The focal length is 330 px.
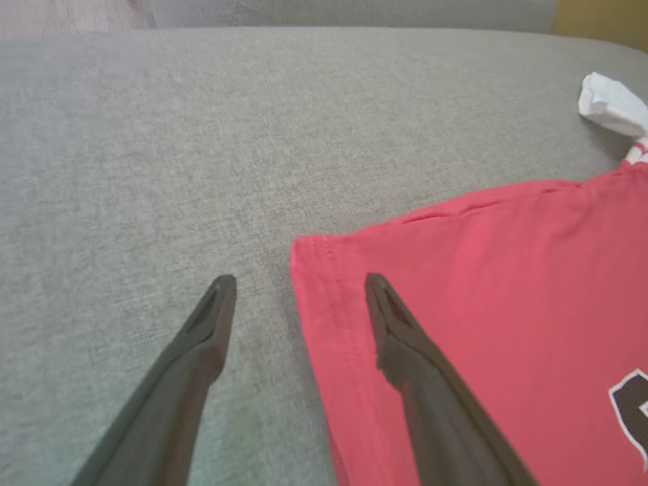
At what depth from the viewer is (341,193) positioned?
0.537 ft

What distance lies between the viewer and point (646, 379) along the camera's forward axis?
0.16 m

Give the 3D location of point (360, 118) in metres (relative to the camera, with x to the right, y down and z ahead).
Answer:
(0.021, -0.071, 0.193)

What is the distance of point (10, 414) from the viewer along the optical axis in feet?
0.29

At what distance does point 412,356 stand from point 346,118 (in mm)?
148

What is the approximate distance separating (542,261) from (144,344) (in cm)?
18.8

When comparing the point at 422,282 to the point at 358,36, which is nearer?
the point at 422,282

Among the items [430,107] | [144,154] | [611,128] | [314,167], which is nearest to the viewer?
[144,154]

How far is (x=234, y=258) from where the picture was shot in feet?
0.43

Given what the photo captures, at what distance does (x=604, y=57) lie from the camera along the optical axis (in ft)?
1.23

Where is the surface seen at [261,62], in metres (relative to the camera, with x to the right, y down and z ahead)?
(-0.037, -0.106, 0.194)

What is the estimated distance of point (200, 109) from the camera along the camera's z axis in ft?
0.53

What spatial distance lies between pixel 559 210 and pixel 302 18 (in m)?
0.30

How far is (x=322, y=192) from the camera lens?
6.33 inches

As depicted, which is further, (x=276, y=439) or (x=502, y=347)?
(x=502, y=347)

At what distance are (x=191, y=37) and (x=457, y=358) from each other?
220mm

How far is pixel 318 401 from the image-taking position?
12.0cm

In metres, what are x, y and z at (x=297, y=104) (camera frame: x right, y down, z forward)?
(-0.015, -0.076, 0.184)

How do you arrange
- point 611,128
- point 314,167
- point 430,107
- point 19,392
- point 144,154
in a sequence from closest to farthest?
point 19,392, point 144,154, point 314,167, point 430,107, point 611,128

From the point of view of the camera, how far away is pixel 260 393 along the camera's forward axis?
115 mm

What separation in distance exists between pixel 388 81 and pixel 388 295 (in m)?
0.17

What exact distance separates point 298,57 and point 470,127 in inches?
4.61

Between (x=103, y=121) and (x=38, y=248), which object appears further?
(x=103, y=121)
